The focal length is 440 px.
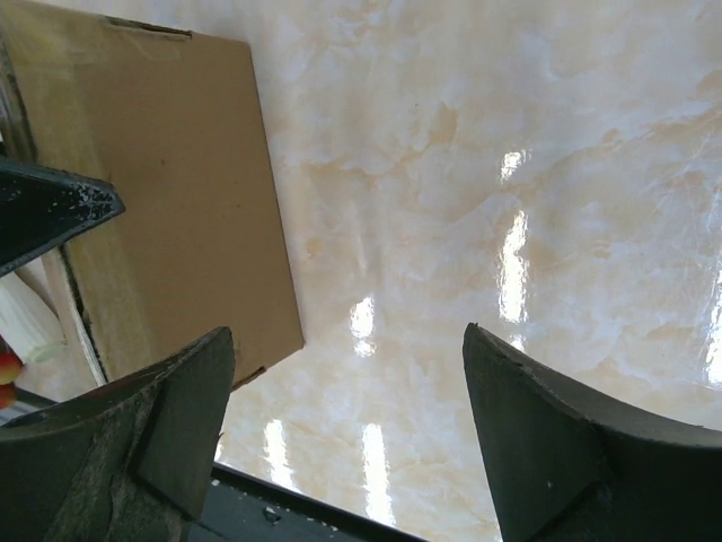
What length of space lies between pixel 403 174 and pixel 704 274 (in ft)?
0.492

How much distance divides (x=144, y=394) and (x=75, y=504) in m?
0.027

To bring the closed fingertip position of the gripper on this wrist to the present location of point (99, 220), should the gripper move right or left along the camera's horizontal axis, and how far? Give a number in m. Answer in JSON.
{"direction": "left", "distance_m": 0.104}

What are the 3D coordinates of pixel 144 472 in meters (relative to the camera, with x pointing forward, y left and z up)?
(0.086, 0.042, -0.039)

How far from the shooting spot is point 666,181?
19.1 centimetres

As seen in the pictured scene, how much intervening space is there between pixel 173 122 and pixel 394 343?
0.581 feet

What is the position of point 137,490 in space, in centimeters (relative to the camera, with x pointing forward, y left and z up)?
(8.3, 4.3, -4.1)

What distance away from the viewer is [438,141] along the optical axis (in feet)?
0.764

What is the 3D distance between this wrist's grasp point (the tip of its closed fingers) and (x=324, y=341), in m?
0.161

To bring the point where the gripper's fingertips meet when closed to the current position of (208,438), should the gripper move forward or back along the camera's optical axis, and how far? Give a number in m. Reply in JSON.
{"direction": "back", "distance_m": 0.027}

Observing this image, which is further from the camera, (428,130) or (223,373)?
(428,130)

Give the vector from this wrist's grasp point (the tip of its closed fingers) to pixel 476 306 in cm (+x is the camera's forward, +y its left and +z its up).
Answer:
(9.8, -6.8, 0.2)

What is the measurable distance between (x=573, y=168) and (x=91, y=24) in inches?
8.81

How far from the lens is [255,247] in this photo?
0.275m

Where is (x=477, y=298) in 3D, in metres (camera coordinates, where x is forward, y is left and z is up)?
(0.246, -0.065, -0.013)

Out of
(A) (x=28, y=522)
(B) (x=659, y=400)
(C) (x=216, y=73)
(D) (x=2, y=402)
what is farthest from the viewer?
(D) (x=2, y=402)

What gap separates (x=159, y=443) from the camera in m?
0.092

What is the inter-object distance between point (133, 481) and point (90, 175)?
5.99 inches

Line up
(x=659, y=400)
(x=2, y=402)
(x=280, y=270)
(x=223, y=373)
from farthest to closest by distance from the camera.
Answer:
1. (x=2, y=402)
2. (x=280, y=270)
3. (x=659, y=400)
4. (x=223, y=373)

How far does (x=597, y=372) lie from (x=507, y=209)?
0.314 ft

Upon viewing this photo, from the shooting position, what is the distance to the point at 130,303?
20.3 cm

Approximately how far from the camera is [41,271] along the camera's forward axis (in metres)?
0.463

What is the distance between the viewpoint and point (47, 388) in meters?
0.537

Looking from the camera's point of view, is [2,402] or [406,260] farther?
[2,402]

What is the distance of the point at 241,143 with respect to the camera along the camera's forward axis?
0.870ft

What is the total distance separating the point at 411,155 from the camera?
242mm

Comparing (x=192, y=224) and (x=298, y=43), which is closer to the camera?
(x=192, y=224)
